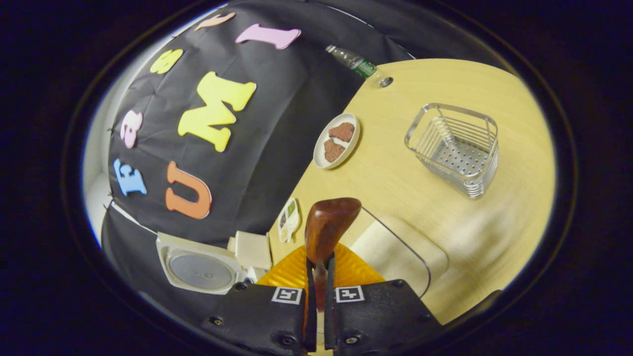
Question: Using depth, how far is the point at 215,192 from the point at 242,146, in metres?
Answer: 0.293 metres

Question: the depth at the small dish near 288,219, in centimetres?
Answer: 57.3 centimetres

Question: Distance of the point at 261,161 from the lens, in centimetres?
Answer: 65.4 centimetres

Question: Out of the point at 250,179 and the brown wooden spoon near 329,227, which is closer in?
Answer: the brown wooden spoon near 329,227

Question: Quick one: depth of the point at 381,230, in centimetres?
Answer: 24.5 centimetres

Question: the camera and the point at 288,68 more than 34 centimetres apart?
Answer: yes

